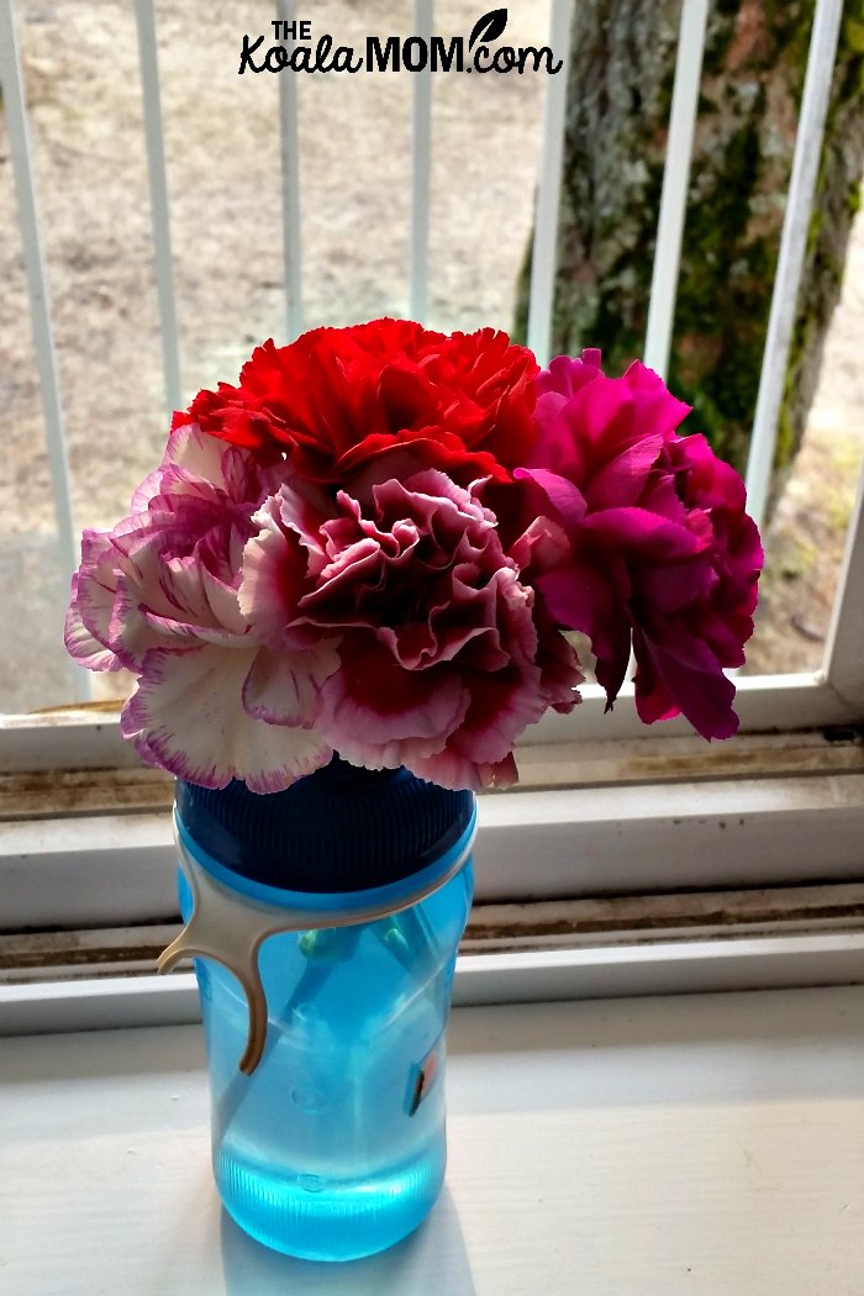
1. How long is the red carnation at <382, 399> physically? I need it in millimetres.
75
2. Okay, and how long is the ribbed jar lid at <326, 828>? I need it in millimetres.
64
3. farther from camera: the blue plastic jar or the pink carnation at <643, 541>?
blue plastic jar
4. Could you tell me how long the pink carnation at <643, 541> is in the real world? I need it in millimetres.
83
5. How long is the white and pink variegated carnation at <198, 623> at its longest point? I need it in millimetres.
76
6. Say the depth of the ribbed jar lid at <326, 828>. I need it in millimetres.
460
